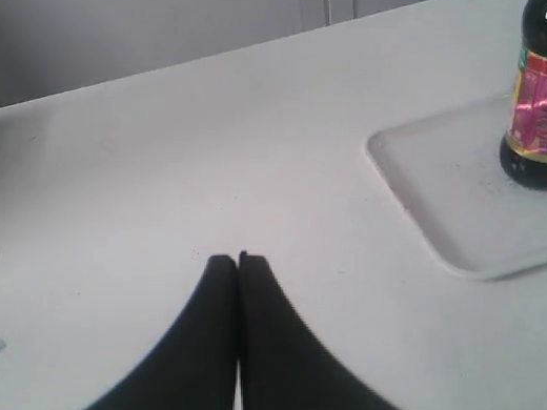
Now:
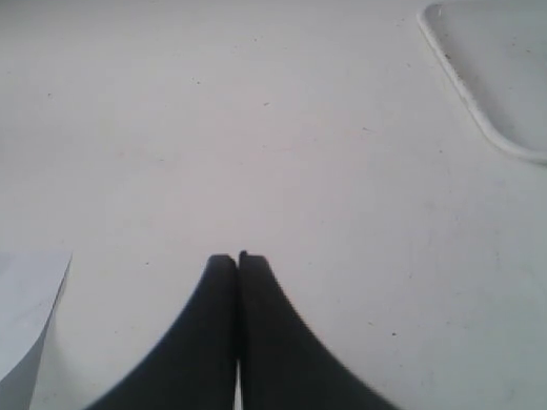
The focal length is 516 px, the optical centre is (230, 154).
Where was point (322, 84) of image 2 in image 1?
[298, 234]
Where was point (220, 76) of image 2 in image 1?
[214, 243]
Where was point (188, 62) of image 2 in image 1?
[186, 234]
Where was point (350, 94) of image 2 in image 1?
[322, 240]
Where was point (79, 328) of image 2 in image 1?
out of view
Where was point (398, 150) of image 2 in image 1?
[369, 291]
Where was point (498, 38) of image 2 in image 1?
[431, 158]
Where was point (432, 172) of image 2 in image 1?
[399, 308]
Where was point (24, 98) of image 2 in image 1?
[59, 302]
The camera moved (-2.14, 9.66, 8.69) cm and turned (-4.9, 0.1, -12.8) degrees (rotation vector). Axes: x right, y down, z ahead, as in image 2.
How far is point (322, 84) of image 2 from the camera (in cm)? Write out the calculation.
Match in image 1: (298, 234)
Lens distortion: small
Corrected for the turn = (298, 234) rotated by (4.9, -0.1, 12.8) degrees = (282, 202)
Shift in y = 202 − 84 = 118 px
Pixels from centre = 202 − 154 = 48 px
Depth = (focal length × move down − pixels from centre × move ahead) ÷ shift = (516 × 9.66 − 48 × 8.69) ÷ 118 = (4984.56 − 417.12) ÷ 118 = 4567.44 ÷ 118 = 38.7 cm
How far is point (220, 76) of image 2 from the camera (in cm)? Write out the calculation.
Match in image 1: (214, 243)
Lens distortion: small
Corrected for the turn = (214, 243) rotated by (4.9, -0.1, 12.8) degrees = (199, 193)
Shift in y = 193 − 76 = 117 px
Pixels from centre = 193 − 154 = 39 px
Depth = (focal length × move down − pixels from centre × move ahead) ÷ shift = (516 × 9.66 − 39 × 8.69) ÷ 117 = (4984.56 − 338.91) ÷ 117 = 4645.65 ÷ 117 = 39.7 cm
